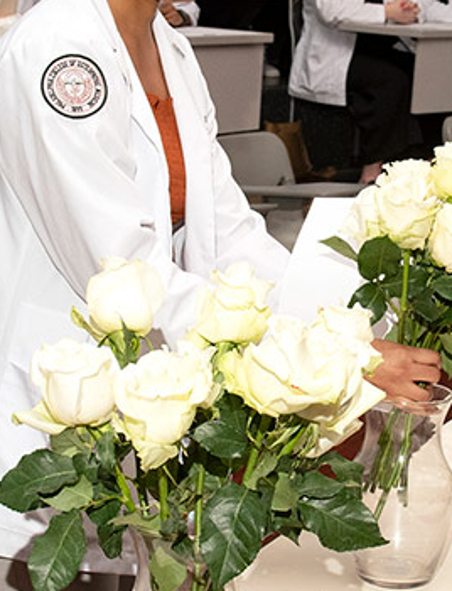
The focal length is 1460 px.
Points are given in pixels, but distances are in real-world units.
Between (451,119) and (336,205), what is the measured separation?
12.7 feet

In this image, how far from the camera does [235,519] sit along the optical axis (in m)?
0.87

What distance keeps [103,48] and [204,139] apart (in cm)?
23

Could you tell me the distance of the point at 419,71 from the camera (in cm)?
543

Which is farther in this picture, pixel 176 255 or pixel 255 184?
pixel 255 184

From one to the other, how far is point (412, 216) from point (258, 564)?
1.16ft

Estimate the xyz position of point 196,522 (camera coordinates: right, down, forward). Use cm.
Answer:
(-2, 14, 89)

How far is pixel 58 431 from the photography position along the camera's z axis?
0.89 m

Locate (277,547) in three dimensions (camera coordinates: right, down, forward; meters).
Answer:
(0.05, 0.23, 1.36)

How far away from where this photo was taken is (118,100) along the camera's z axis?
146 centimetres

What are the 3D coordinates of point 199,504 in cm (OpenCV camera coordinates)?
(-2, 13, 89)

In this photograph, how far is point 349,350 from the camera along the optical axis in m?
0.87

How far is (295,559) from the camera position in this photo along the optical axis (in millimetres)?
1333

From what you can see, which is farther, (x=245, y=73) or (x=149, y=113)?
(x=245, y=73)

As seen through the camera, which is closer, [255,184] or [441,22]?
[255,184]

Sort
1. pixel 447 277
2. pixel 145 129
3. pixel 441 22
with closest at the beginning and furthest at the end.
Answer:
pixel 447 277 < pixel 145 129 < pixel 441 22

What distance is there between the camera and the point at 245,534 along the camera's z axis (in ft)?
2.83

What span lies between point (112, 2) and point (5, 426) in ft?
1.51

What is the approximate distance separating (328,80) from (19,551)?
4.94 m

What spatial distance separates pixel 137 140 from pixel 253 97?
335cm

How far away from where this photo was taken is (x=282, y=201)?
418 cm

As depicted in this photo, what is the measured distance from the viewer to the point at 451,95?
558 centimetres

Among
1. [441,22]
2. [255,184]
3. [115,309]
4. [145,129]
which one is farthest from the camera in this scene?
[441,22]
